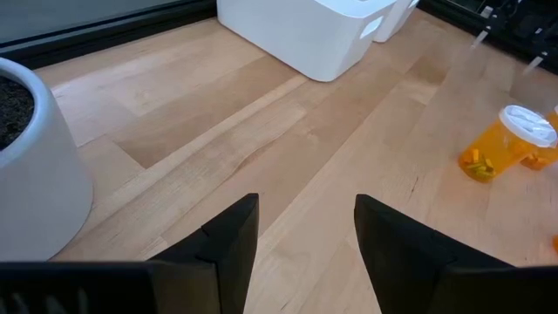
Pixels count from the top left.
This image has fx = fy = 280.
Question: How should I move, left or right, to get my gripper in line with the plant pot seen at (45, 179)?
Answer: left

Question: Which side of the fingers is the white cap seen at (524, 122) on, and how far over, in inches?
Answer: 8 inches to the right

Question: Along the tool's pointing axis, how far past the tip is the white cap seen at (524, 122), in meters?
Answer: 0.14 meters

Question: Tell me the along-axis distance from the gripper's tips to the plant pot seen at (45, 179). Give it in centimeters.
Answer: 2 centimeters

